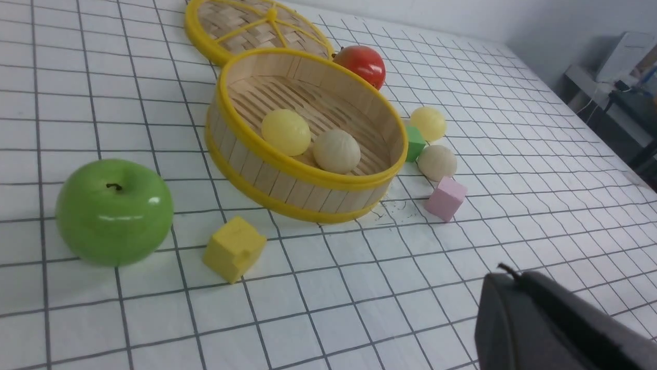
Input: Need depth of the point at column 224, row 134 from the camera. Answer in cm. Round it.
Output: 46 centimetres
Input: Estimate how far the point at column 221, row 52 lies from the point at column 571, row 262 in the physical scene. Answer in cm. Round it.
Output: 53 centimetres
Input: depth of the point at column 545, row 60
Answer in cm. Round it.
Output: 124 centimetres
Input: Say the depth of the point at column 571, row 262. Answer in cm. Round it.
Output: 61 centimetres
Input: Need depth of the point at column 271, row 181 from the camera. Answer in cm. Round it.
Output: 45 centimetres
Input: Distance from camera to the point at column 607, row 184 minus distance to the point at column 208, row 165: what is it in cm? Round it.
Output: 36 centimetres
